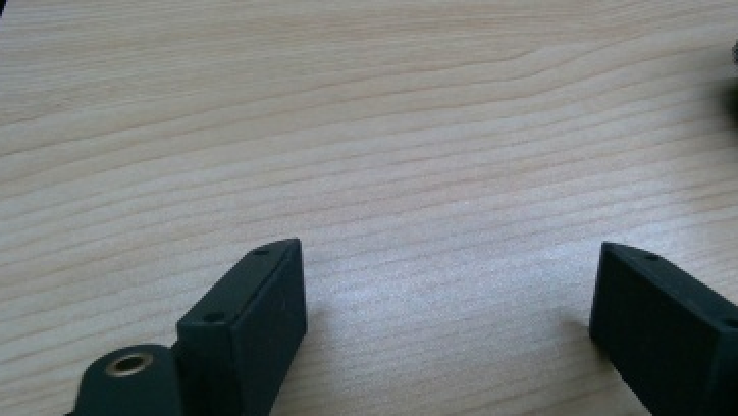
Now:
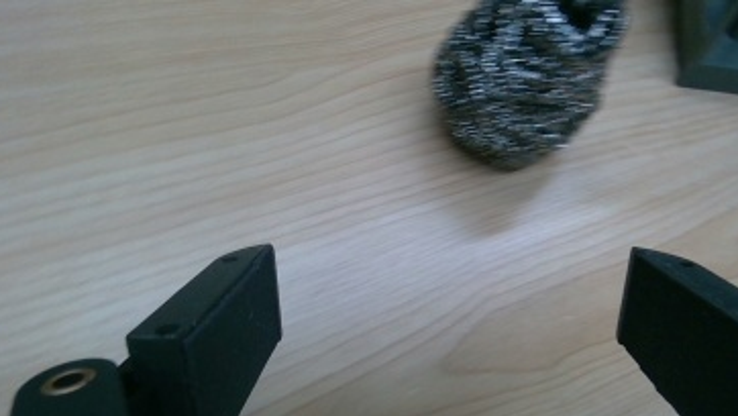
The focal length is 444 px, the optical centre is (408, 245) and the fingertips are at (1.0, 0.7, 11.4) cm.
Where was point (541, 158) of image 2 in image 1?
out of view
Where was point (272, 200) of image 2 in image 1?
[533, 187]
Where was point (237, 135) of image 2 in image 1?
[485, 111]
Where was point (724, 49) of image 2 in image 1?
out of view
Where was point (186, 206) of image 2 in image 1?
[435, 185]
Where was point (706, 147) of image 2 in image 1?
out of view
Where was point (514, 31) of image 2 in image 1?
out of view
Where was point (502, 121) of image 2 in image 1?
out of view
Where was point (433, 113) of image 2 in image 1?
[719, 100]
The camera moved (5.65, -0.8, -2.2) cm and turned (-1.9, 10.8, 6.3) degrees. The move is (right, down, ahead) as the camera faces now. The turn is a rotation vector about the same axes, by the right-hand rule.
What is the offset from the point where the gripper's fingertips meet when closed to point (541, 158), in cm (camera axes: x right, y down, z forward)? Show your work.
Match in image 1: out of view, so can't triangulate
Depth by eye ≈ 16.1 cm
Right of the camera = (x - centre x) · depth / focal length = (541 - 408) · 16.1 / 444 = 4.8 cm
Down from the camera = (y - centre y) · depth / focal length = (158 - 245) · 16.1 / 444 = -3.2 cm
From the fingertips = (right, down, depth) - fingertips = (4.8, -3.2, 16.1) - (1.0, 0.7, 11.4) = (3.8, -3.9, 4.7) cm
Between the fingers? no
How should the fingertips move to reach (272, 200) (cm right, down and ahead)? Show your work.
Match in image 1: (533, 187)
Lens distortion: small
Without the rotation = (533, 187) rotated by (1.9, -10.8, -6.3) degrees = (439, 166)
Disparity in x = 439 - 272 = 167 px
Pixels from centre = 439 - 408 = 31 px
Depth = (focal length · move right - pixels from centre · move ahead) / disparity = (444 · 5.65 - 31 · (-2.2)) / 167 = (2508.6 - (-68.2)) / 167 = 2576.8 / 167 = 15.4 cm
Right of the camera = (x - centre x) · depth / focal length = (272 - 408) · 15.4 / 444 = -4.7 cm
Down from the camera = (y - centre y) · depth / focal length = (200 - 245) · 15.4 / 444 = -1.6 cm
From the fingertips = (right, down, depth) - fingertips = (-4.7, -1.6, 15.4) - (1.0, 0.7, 11.4) = (-5.7, -2.3, 4.0) cm
Between the fingers? no
